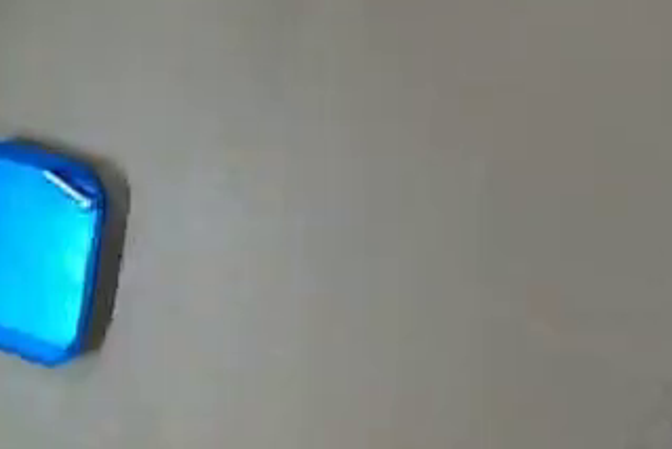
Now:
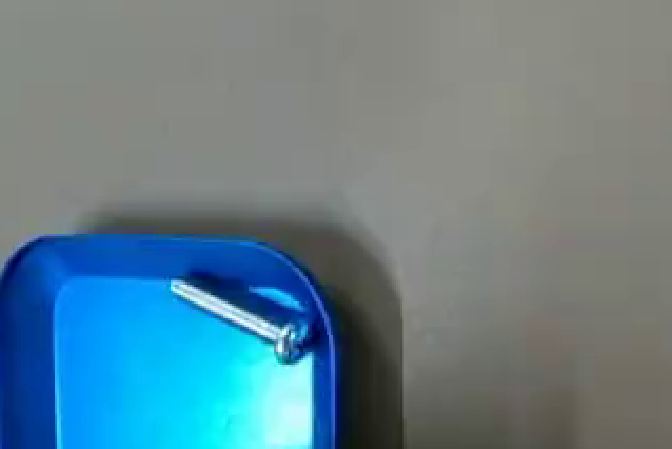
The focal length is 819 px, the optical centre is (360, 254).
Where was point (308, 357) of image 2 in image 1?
[93, 212]
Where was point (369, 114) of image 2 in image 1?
[131, 120]
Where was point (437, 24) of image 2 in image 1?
[160, 94]
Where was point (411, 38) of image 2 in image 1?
[150, 97]
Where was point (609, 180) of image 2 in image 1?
[205, 166]
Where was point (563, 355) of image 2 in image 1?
[181, 224]
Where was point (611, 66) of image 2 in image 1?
[212, 127]
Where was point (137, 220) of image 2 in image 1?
[30, 137]
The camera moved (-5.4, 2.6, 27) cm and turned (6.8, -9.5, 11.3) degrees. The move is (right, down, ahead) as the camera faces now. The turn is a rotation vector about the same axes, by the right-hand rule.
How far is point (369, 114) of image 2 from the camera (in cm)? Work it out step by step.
Same point in image 1: (131, 120)
Lens distortion: small
Corrected for the turn = (131, 120) rotated by (-6.8, 9.5, -11.3) degrees = (262, 253)
Disparity in y = 253 - 114 = 139 px
Pixels from centre = 253 - 254 = -1 px
Depth = (focal length * move down - pixels from centre * move ahead) / disparity = (819 * 2.6 - (-1) * 27) / 139 = (2129.4 - (-27)) / 139 = 2156.4 / 139 = 15.5 cm
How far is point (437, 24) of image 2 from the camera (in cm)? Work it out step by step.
Same point in image 1: (160, 94)
Lens distortion: small
Corrected for the turn = (160, 94) rotated by (-6.8, 9.5, -11.3) degrees = (284, 223)
Disparity in y = 223 - 24 = 199 px
Pixels from centre = 223 - 254 = -31 px
Depth = (focal length * move down - pixels from centre * move ahead) / disparity = (819 * 2.6 - (-31) * 27) / 199 = (2129.4 - (-837)) / 199 = 2966.4 / 199 = 14.9 cm
